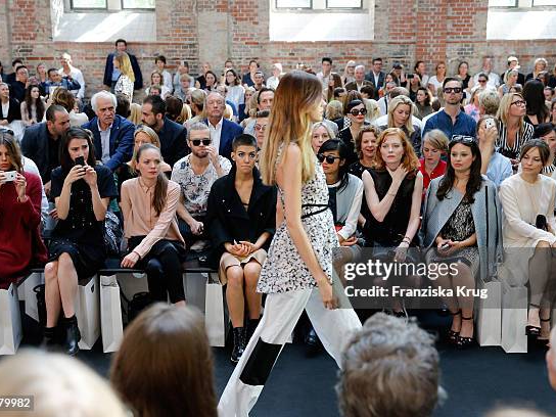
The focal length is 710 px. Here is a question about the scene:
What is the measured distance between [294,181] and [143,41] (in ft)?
39.3

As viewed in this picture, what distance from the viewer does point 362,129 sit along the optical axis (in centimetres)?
601

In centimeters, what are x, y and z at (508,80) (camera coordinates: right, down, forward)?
(397, -221, 1227)

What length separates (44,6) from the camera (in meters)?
14.3

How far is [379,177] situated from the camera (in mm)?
5541

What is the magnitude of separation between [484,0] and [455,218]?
10.3 meters

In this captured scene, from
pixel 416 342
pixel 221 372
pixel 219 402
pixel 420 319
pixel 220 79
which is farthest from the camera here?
pixel 220 79

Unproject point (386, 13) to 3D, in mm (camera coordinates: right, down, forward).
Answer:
(2217, -3965, 14483)

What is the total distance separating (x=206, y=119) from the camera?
7435mm

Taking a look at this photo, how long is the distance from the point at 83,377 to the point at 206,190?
4516 millimetres

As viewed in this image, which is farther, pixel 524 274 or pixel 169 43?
pixel 169 43

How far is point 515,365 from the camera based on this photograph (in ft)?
15.9

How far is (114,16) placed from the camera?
48.9 ft

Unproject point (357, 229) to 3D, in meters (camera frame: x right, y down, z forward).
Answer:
(0.63, 0.17, 5.62)

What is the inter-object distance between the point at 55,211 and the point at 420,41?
34.4ft

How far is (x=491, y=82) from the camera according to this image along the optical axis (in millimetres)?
14012

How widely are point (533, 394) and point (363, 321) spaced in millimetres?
1452

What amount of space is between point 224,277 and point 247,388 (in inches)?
58.7

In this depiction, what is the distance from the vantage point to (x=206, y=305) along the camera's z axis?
5272 millimetres

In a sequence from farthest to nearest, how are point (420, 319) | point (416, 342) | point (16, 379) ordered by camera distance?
point (420, 319)
point (416, 342)
point (16, 379)

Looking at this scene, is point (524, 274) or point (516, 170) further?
point (516, 170)

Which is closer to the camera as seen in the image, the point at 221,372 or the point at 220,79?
the point at 221,372

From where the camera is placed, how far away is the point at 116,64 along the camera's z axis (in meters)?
13.3
